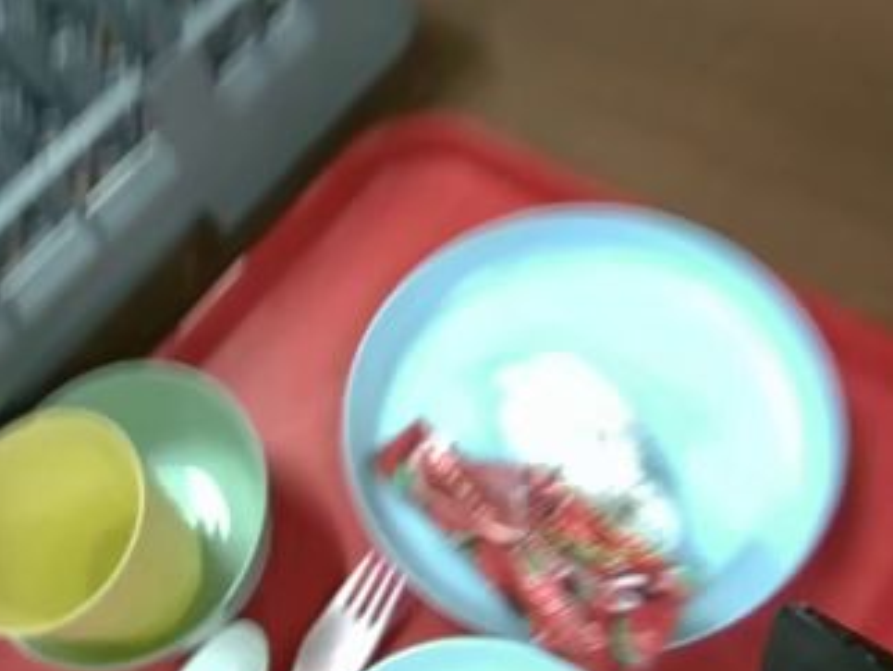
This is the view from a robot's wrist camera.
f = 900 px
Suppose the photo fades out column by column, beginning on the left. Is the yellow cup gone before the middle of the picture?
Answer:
Yes.
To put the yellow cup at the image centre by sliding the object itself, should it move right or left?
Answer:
Right.
